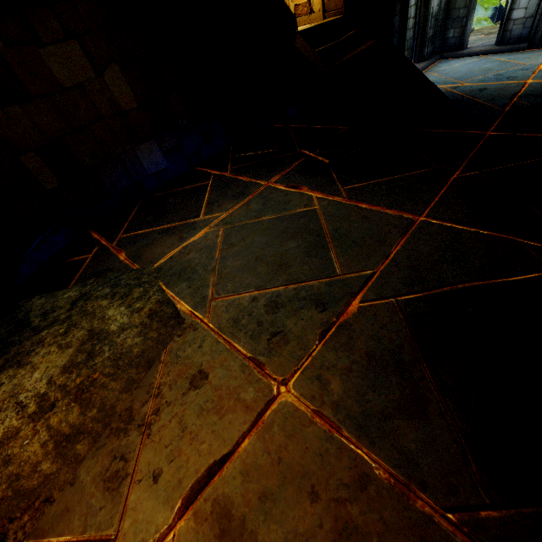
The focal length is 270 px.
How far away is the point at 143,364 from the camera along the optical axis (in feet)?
9.13

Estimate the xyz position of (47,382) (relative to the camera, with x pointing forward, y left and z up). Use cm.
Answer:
(271, 224, -112)

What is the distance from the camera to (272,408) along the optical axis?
2219mm

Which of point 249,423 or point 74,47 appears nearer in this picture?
point 249,423

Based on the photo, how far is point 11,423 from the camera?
2.48 meters

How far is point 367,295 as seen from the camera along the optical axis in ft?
9.19

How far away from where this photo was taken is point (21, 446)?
232cm

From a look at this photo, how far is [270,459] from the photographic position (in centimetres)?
197

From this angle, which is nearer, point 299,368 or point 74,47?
point 299,368

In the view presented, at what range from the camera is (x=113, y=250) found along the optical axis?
466 centimetres

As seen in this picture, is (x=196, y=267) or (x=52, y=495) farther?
(x=196, y=267)

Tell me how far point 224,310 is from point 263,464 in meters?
1.56

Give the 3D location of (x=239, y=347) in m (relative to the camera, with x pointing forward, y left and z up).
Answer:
(2.71, 0.32, -0.77)

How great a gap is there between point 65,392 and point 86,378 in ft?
0.65

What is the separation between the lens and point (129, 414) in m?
2.46

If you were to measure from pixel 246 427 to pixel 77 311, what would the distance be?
270cm

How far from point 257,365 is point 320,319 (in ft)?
2.49

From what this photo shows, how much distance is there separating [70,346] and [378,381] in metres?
3.17

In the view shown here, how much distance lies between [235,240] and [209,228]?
0.70 m

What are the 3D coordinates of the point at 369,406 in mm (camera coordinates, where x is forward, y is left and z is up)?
(2076, -756, -1035)

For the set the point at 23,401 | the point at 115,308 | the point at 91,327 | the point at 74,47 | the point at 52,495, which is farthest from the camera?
the point at 74,47

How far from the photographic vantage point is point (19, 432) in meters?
2.41

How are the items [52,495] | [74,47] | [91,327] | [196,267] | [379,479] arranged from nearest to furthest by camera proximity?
1. [379,479]
2. [52,495]
3. [91,327]
4. [196,267]
5. [74,47]
